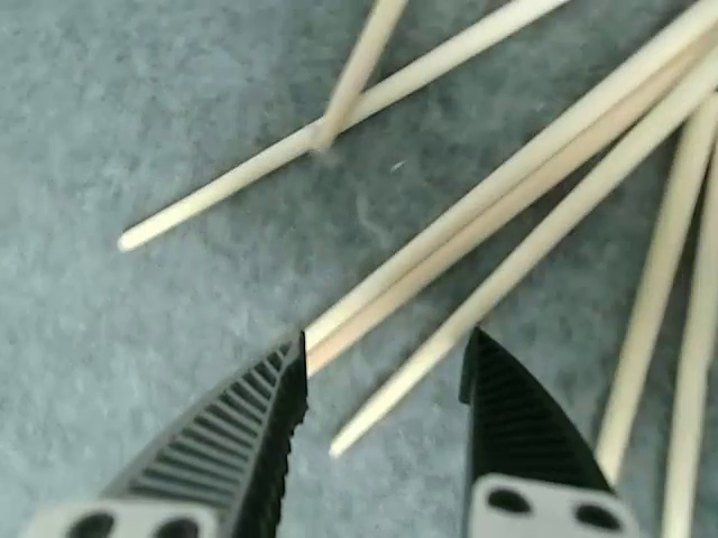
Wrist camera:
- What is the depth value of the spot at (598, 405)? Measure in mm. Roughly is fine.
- about 156 mm
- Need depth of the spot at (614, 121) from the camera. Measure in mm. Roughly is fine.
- about 141 mm
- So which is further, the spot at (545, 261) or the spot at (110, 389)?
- the spot at (110, 389)
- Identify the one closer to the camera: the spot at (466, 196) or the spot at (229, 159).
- the spot at (466, 196)
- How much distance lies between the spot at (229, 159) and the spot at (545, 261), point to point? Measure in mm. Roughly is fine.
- about 115 mm
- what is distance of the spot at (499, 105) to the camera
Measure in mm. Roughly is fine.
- about 154 mm
